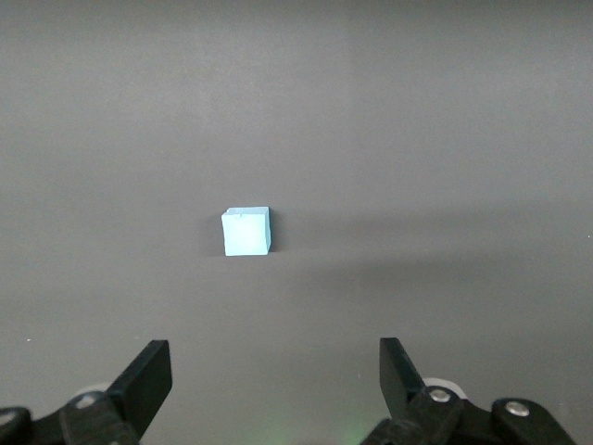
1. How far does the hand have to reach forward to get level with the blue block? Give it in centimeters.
34.1 cm
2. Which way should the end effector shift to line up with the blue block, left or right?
left
